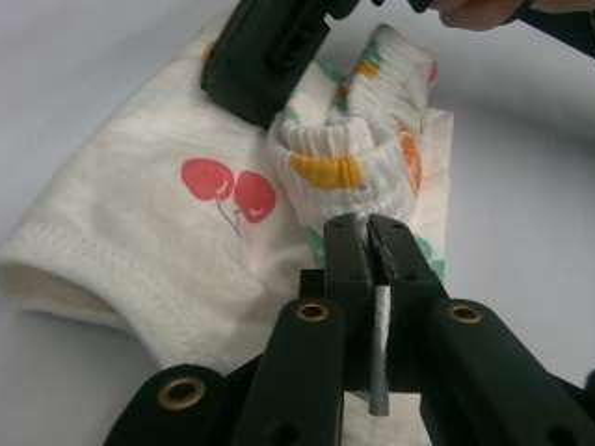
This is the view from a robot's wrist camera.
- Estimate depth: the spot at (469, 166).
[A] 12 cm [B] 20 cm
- [B] 20 cm
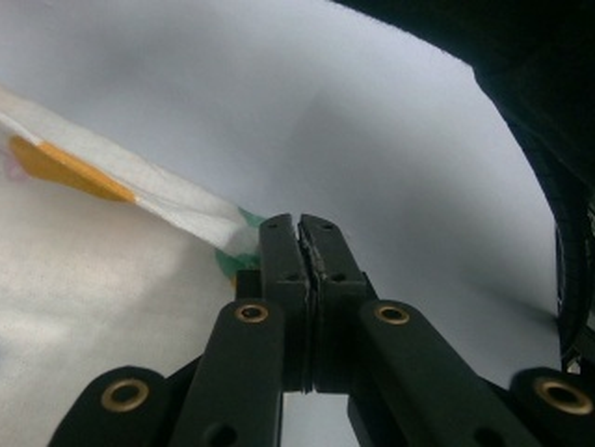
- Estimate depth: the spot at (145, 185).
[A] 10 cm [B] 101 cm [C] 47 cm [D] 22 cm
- [A] 10 cm
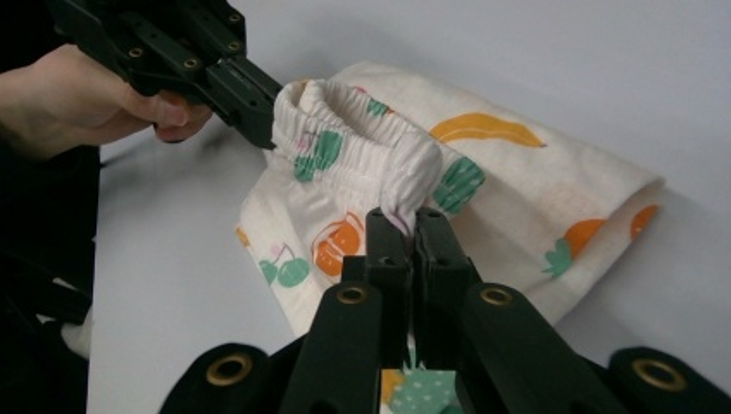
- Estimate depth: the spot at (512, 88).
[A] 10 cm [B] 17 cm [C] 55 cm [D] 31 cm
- [B] 17 cm
